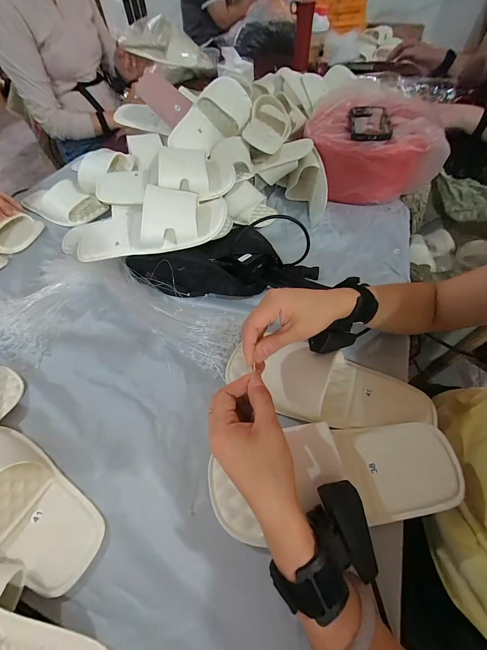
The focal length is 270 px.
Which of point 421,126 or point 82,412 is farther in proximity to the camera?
point 421,126

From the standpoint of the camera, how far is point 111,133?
936mm

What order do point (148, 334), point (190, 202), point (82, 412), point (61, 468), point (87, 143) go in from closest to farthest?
point (61, 468) → point (82, 412) → point (148, 334) → point (190, 202) → point (87, 143)

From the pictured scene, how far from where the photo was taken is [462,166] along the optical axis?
83.0cm

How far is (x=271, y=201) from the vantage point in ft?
2.15

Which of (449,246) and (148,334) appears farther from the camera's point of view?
(449,246)

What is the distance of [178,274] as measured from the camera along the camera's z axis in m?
0.45

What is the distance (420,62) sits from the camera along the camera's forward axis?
0.96 meters

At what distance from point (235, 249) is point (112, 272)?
0.23 meters

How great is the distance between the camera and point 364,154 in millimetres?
517

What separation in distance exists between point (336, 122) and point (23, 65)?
0.95m

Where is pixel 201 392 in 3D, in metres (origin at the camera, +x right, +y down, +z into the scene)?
(-0.059, 0.095, 0.375)

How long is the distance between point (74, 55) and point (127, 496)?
4.316 ft

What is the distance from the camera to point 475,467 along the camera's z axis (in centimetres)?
34.2

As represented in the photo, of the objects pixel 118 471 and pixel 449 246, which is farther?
pixel 449 246

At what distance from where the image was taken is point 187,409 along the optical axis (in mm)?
363

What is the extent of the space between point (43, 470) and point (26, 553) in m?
0.08

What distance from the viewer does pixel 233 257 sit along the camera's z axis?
453 millimetres

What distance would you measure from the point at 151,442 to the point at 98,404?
9.5 centimetres

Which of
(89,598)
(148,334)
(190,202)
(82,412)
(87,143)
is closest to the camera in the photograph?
(89,598)

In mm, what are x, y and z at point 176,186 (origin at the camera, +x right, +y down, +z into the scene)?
(-123, -254, 486)

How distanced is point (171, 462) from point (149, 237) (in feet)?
1.16

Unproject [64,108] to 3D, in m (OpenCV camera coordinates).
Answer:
(-0.609, -0.737, 0.906)
